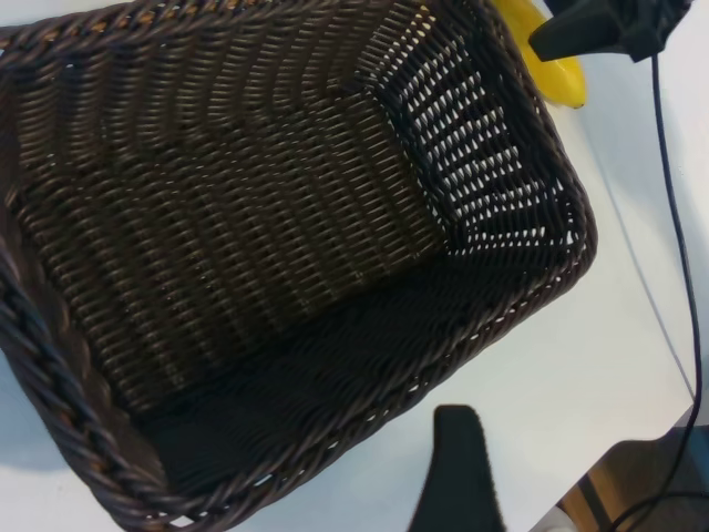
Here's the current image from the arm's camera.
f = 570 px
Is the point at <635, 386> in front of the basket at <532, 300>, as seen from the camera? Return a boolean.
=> false
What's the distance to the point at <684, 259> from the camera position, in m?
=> 0.515 meters
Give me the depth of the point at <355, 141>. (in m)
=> 0.383 meters
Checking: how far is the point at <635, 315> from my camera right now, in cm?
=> 47.1 centimeters
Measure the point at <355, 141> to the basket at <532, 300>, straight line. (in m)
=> 0.158 meters
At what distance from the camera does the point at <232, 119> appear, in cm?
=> 34.1 centimeters
